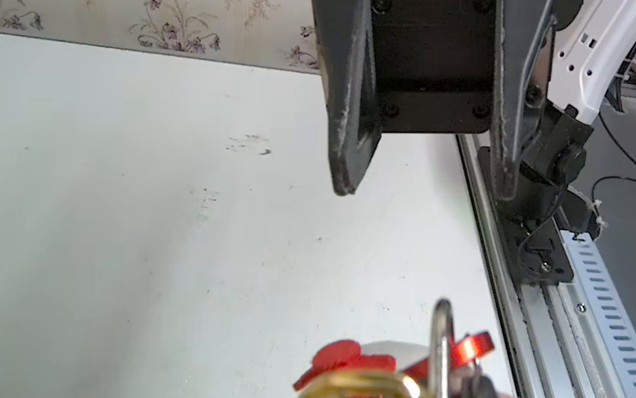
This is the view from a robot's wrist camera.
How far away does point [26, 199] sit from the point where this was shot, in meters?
Estimated at 0.55 m.
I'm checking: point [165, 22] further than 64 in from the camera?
No
